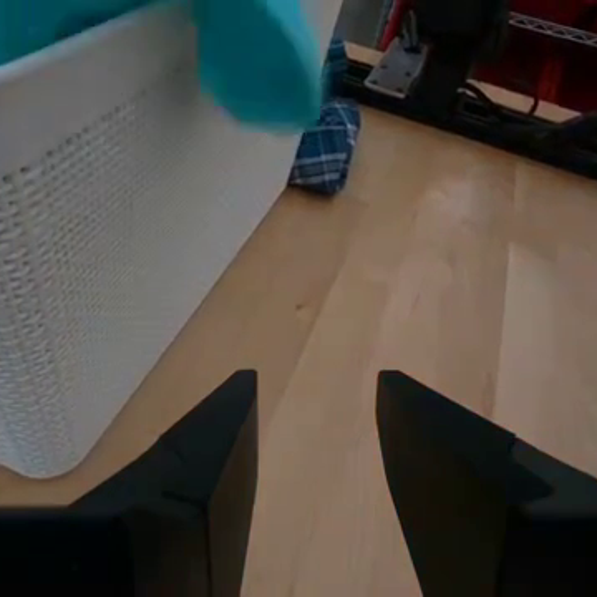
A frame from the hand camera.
Prompt: Point to the bin.
Response: [38, 299]

